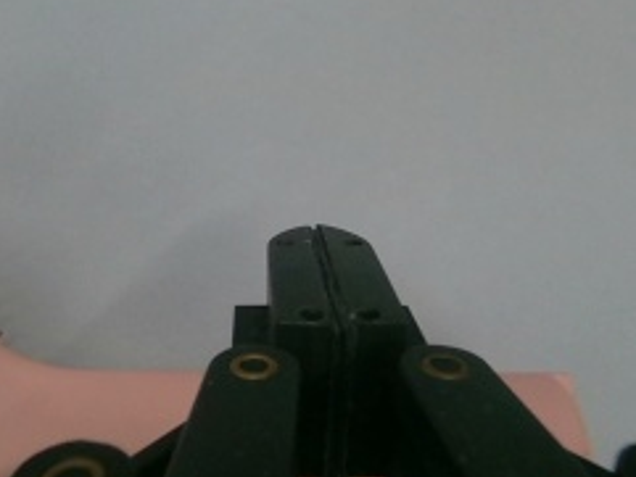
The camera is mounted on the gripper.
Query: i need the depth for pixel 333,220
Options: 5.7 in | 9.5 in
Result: 5.7 in
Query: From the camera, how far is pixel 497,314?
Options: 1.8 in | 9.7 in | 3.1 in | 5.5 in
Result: 5.5 in
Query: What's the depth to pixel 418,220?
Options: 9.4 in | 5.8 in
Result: 5.8 in
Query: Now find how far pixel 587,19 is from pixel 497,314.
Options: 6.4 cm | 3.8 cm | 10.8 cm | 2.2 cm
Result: 10.8 cm
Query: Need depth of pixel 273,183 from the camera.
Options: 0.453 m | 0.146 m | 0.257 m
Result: 0.146 m
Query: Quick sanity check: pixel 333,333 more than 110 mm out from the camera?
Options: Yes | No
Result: No
